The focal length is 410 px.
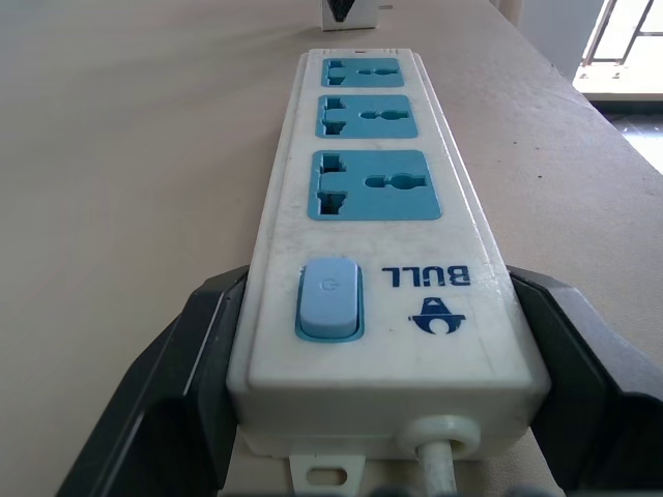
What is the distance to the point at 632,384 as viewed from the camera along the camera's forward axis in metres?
0.06

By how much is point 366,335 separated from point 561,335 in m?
0.03

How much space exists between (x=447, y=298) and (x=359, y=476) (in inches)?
1.62

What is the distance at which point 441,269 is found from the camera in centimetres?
8.5

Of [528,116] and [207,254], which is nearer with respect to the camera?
[207,254]

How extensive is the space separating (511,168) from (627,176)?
0.152ft

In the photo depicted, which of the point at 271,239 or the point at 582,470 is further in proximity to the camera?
the point at 271,239

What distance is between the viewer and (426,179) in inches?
4.31

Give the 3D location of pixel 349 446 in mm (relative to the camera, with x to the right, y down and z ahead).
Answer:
(4, 40, 82)

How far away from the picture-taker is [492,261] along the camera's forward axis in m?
0.09

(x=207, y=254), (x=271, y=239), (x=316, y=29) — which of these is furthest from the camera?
(x=316, y=29)

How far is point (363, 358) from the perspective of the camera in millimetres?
70

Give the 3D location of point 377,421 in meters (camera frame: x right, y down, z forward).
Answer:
(0.008, 0.031, 0.075)

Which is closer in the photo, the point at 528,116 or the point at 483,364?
the point at 483,364

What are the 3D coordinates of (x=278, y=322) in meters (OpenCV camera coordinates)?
(-0.010, 0.013, 0.077)

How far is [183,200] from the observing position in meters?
0.16

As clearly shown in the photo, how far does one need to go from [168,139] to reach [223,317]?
0.478 ft

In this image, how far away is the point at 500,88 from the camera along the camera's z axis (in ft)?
0.76

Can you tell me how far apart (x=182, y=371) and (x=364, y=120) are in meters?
0.10

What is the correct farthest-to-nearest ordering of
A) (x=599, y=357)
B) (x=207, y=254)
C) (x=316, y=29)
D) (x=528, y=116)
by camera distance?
(x=316, y=29), (x=528, y=116), (x=207, y=254), (x=599, y=357)

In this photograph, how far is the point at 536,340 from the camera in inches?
2.95

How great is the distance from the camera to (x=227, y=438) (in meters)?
0.07

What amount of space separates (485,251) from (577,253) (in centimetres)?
6.5
